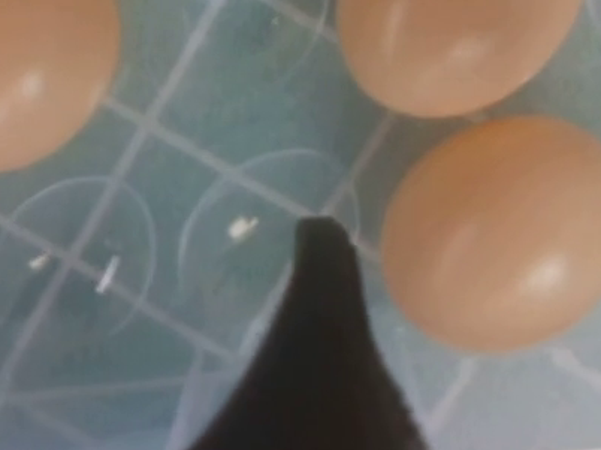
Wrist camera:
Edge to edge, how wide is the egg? 4.9 centimetres.
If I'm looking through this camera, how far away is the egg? 16.7 centimetres.
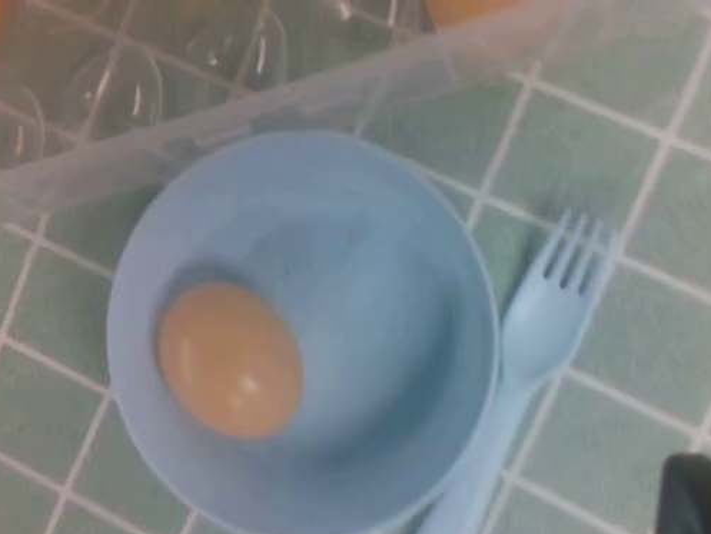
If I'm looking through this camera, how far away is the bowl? 29.6 centimetres.
